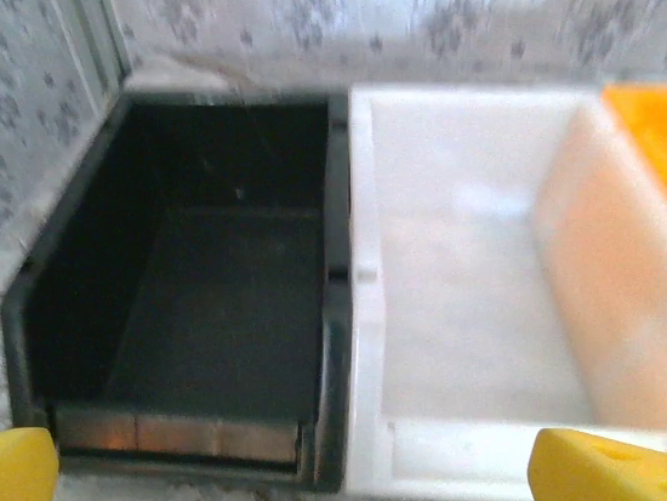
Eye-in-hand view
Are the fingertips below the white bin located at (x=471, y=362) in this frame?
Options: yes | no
yes
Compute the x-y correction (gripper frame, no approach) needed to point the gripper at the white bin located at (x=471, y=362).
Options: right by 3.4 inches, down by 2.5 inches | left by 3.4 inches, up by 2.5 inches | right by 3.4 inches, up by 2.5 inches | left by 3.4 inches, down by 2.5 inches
right by 3.4 inches, down by 2.5 inches
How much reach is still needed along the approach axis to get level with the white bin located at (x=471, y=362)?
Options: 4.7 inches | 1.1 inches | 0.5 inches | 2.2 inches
4.7 inches
